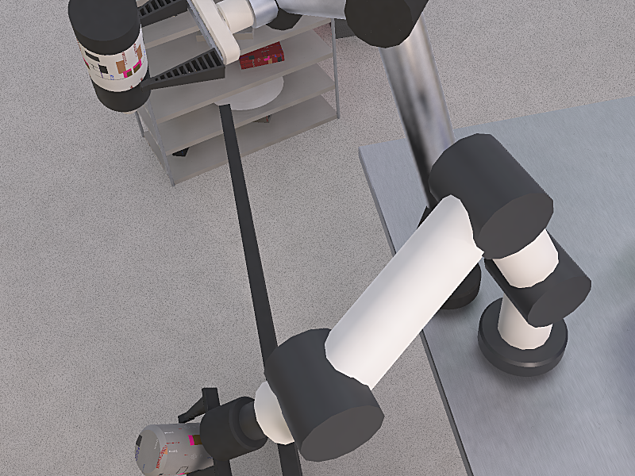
What's the camera depth reading for the jar near (171, 450)? Roughly is fine. Reply in plain English.
The depth of the jar near (171, 450) is 921 mm.
the camera and the spot at (509, 122) less than 3000 mm apart? Yes or no?
Yes
Depth of the bottle near (112, 51) from the viewer? Roughly is fine. Reply in plain English.
The distance from the camera to the bottle near (112, 51) is 1009 mm.
